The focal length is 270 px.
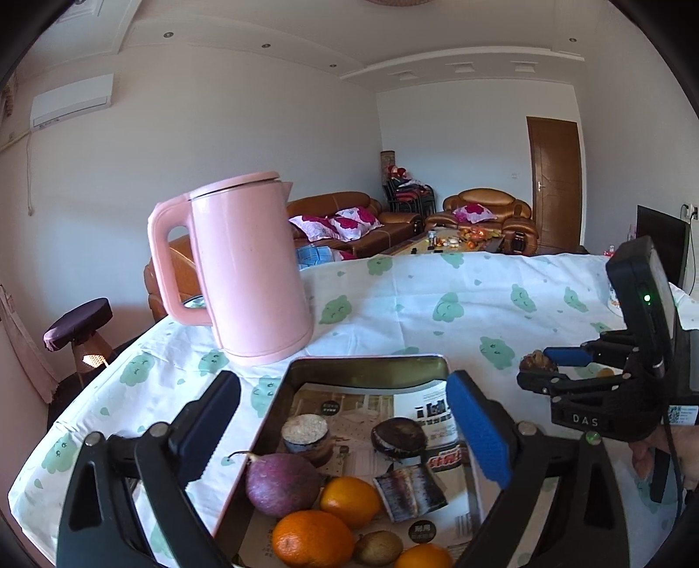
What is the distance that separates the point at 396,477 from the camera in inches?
5.40

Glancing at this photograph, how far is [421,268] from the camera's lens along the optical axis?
17.30 inches

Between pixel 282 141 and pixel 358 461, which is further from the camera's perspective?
pixel 282 141

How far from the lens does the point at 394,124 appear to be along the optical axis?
394.0cm

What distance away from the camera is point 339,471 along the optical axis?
7.06 inches

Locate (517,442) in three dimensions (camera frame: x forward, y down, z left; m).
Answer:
(0.061, 0.045, -0.054)

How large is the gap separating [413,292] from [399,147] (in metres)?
4.611

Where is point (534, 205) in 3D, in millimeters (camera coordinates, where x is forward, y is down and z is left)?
(3168, -1446, -2974)

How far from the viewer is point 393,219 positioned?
3.442 metres

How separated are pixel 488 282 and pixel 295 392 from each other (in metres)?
0.359

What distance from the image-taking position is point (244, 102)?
7.053ft

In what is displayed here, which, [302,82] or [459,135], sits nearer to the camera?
[302,82]

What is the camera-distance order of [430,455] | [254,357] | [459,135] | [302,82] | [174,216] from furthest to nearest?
1. [459,135]
2. [302,82]
3. [254,357]
4. [174,216]
5. [430,455]

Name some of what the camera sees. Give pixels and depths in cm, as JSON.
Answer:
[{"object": "fruit", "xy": [538, 362], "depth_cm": 18.7}]

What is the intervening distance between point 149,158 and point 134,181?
0.782 ft

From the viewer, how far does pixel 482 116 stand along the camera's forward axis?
3029 millimetres

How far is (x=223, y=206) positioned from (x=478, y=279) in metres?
0.400

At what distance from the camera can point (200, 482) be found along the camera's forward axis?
16.4 cm
